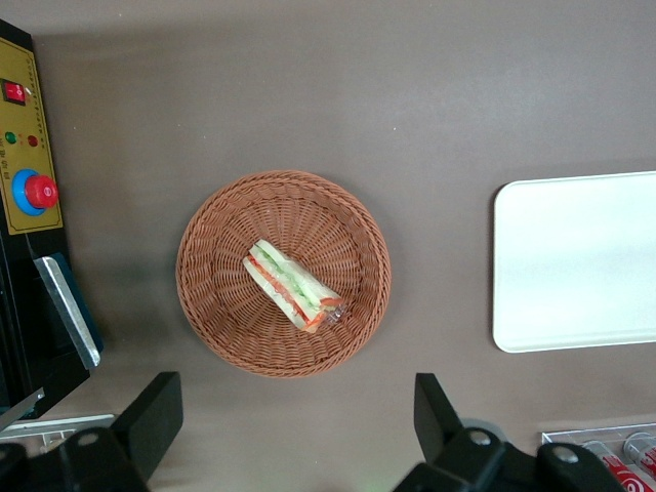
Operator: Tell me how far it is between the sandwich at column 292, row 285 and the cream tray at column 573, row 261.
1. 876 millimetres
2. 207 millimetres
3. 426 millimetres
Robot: 3
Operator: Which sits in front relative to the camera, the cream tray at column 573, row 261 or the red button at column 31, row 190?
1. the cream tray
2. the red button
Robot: 2
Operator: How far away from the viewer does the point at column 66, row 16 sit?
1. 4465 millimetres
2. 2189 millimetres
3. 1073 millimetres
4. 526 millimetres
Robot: 4
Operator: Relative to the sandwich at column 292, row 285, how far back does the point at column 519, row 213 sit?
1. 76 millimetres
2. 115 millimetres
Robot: 1
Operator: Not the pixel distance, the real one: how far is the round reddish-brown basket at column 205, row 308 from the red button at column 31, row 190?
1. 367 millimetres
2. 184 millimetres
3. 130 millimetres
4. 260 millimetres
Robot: 4
